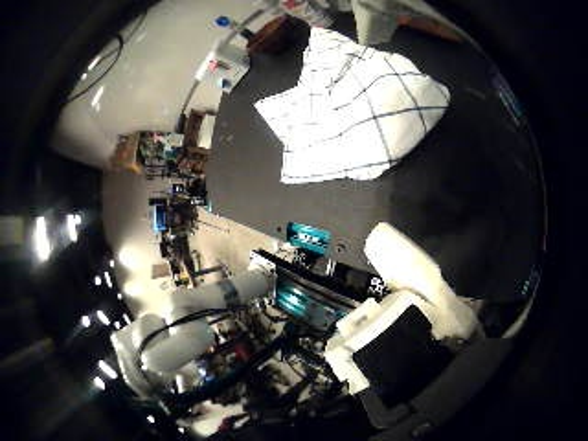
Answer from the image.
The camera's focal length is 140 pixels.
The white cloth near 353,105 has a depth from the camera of 0.148m.
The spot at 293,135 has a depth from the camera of 0.239m.
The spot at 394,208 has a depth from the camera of 0.164m.
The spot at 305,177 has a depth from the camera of 0.215m.
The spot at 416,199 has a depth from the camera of 0.144m.
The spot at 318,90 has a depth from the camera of 0.187m.
